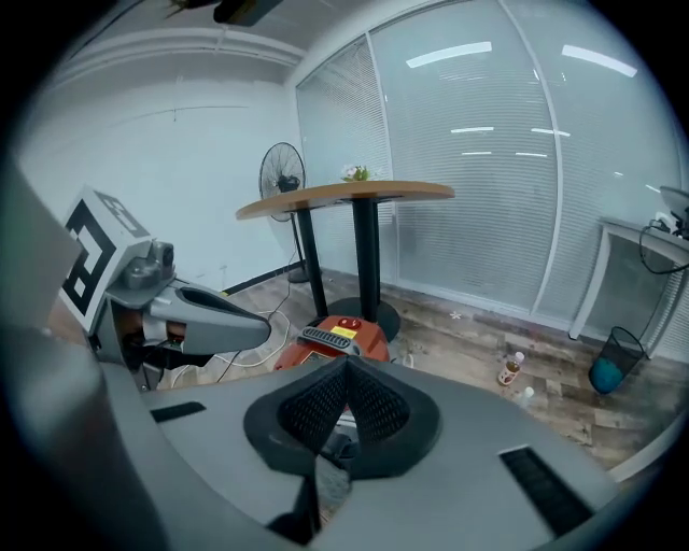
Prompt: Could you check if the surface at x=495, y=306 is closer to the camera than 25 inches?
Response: No.

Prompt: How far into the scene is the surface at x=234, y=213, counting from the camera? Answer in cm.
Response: 143.7 centimeters.

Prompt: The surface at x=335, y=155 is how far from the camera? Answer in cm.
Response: 134.6 centimeters.

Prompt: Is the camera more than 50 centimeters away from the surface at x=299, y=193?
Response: No.

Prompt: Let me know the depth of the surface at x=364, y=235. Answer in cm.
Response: 59.5 centimeters.

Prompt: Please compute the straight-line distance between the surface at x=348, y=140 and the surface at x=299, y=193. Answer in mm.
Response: 1354 millimeters.

